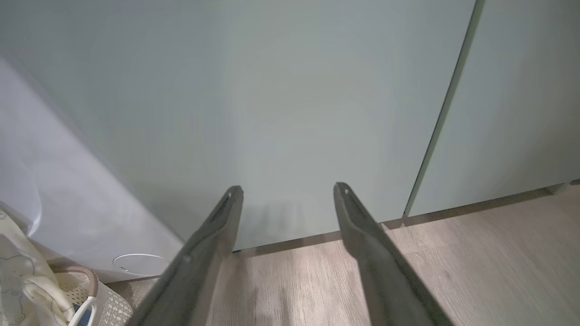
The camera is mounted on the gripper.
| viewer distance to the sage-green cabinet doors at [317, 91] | 0.233 metres |
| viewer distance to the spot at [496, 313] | 0.375 metres |
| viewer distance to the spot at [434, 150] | 0.322 metres |
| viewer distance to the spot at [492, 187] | 0.414 metres |
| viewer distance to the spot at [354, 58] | 0.214 metres |
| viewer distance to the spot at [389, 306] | 0.061 metres |
